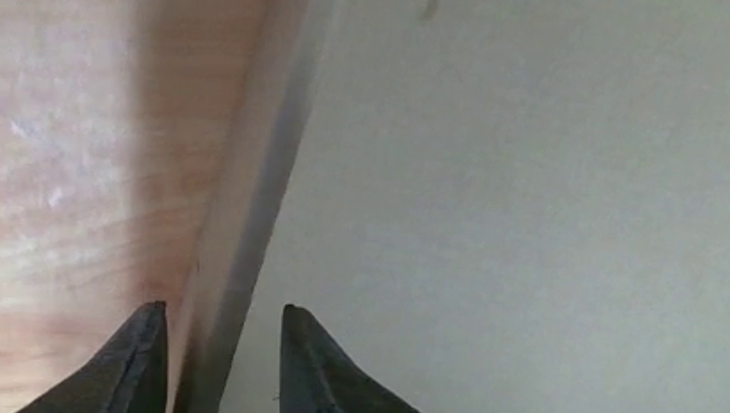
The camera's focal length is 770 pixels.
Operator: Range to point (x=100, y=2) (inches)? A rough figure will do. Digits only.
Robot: 6
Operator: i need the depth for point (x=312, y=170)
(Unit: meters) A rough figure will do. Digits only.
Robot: 0.17
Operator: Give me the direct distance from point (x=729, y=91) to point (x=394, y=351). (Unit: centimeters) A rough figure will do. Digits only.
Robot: 9
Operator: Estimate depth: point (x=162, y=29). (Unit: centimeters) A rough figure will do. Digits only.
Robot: 16
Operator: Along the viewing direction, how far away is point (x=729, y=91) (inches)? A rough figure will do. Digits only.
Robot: 7
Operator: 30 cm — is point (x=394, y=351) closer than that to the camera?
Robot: yes
